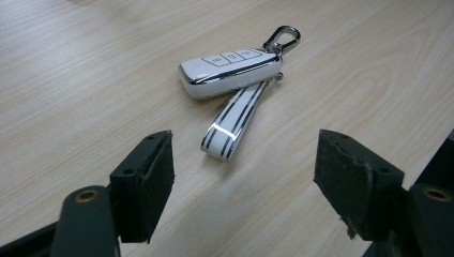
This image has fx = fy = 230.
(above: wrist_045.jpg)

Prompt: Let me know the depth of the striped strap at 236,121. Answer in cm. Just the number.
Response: 14

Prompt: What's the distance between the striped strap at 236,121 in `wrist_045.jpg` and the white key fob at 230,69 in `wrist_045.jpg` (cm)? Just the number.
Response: 4

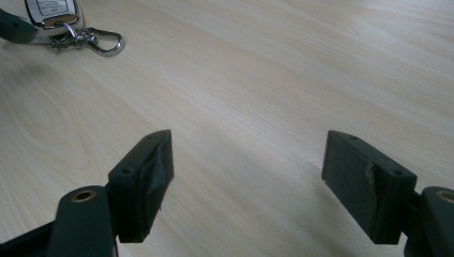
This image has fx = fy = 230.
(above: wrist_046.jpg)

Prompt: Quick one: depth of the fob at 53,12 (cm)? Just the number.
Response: 20

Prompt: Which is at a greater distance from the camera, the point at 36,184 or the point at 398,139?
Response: point at 36,184

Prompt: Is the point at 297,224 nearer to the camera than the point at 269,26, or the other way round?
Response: point at 297,224

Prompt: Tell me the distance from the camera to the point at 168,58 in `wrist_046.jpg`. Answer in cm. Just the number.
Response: 18

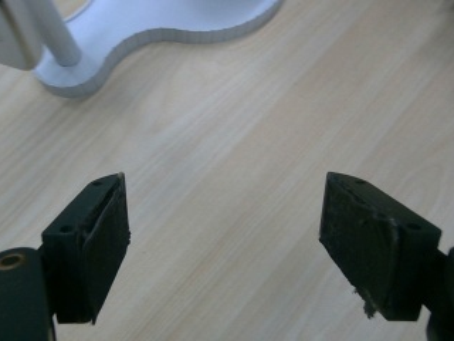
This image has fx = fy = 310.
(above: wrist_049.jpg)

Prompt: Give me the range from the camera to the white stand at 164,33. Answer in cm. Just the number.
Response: 24

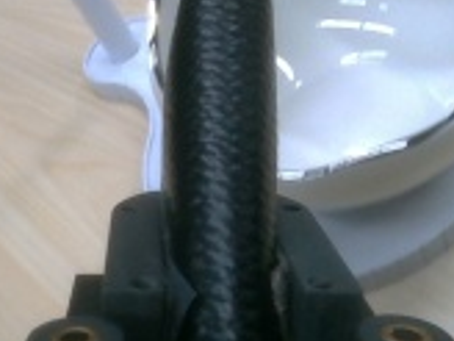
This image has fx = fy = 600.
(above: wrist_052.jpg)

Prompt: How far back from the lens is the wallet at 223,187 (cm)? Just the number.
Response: 9

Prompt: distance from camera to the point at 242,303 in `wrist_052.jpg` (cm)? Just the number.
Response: 8

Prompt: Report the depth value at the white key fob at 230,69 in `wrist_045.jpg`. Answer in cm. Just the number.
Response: 15

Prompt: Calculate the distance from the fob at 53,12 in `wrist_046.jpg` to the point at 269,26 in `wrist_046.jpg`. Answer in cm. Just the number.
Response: 18

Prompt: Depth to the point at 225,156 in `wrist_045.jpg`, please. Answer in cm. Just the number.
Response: 13

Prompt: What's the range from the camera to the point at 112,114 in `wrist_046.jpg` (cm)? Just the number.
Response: 17

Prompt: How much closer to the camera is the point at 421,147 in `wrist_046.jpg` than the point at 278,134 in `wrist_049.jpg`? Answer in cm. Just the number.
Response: 13

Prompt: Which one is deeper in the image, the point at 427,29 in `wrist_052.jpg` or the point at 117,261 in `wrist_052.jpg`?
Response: point at 427,29 in `wrist_052.jpg`

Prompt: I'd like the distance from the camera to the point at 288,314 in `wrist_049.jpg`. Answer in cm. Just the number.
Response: 21

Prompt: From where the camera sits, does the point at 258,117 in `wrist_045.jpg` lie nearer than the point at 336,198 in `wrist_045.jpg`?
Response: No

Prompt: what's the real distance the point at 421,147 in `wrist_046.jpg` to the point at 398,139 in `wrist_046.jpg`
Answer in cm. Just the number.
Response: 1

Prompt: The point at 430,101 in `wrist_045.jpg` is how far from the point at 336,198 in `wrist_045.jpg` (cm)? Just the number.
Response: 16

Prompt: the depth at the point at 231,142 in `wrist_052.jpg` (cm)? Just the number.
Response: 10

